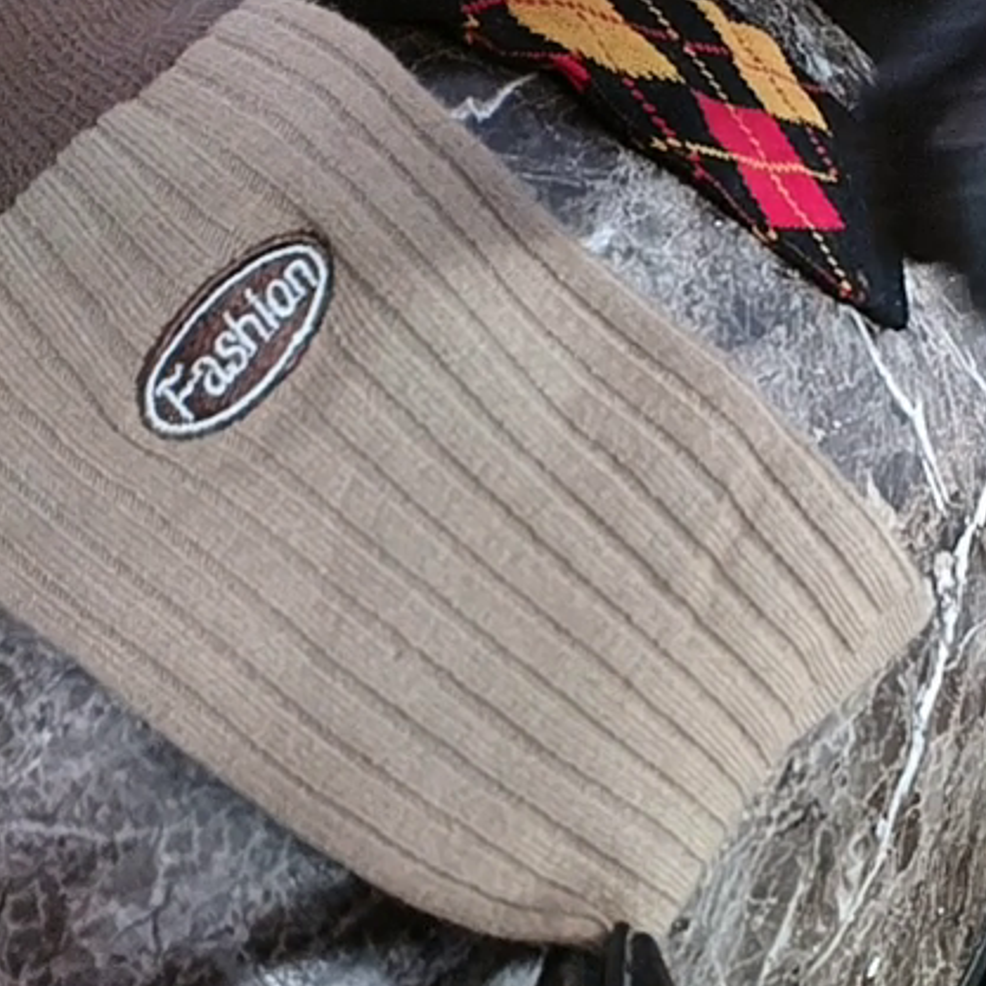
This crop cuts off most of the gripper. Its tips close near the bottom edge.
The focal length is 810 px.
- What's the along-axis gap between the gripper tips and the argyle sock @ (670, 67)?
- Approx. 12.3 cm.
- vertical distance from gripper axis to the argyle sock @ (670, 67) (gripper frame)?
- Up 11.7 cm.
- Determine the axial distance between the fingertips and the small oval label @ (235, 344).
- Approx. 2.8 cm.
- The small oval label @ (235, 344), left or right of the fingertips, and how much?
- Left 4.4 cm.
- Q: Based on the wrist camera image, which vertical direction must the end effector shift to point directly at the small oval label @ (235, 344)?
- Up.
